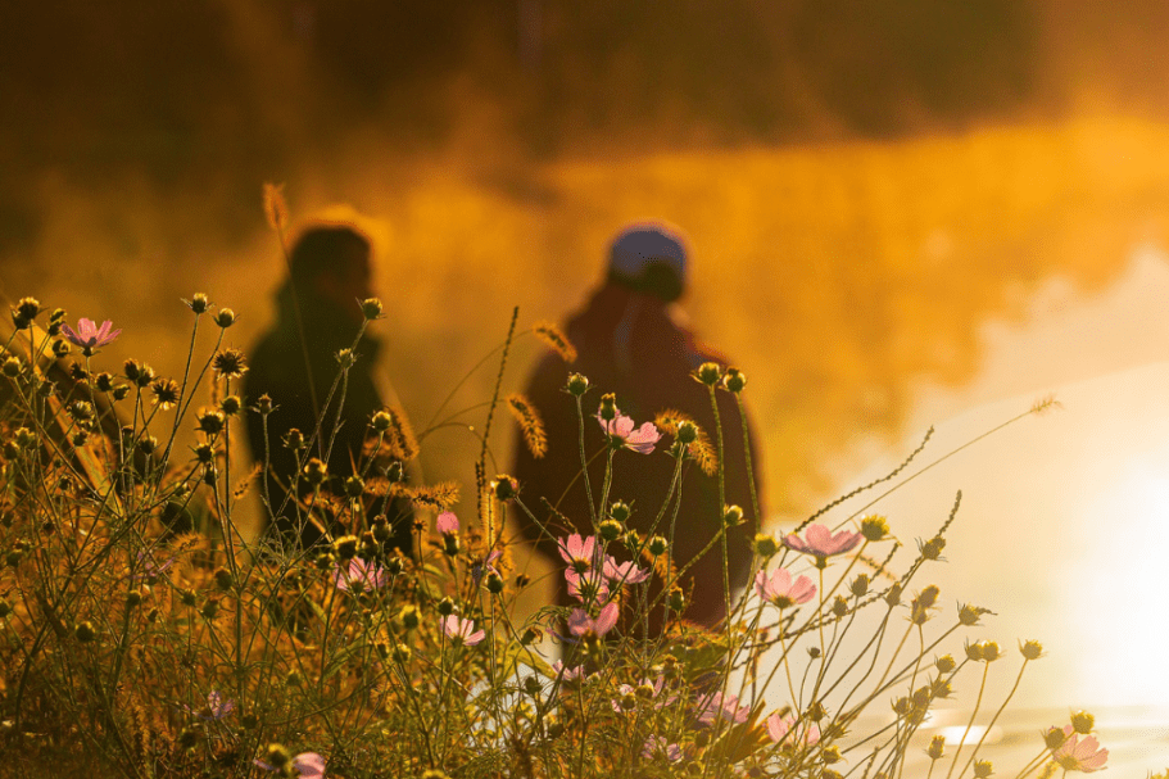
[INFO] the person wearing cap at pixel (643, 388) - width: 1.5 feet
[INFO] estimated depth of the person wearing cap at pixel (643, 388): 9.6 feet
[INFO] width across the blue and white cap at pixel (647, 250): 0.5 feet
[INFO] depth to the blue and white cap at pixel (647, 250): 10.2 feet
